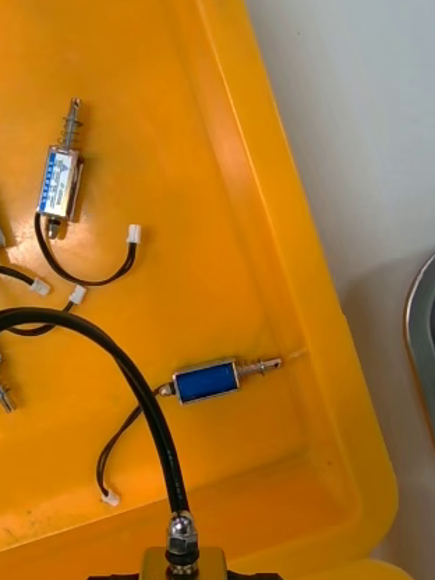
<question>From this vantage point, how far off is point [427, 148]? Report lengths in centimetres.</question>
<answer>27cm</answer>
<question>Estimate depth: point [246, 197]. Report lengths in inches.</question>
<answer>9in</answer>
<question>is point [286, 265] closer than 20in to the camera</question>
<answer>Yes</answer>
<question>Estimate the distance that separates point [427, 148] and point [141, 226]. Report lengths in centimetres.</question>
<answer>14cm</answer>
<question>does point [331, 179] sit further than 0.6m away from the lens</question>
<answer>No</answer>
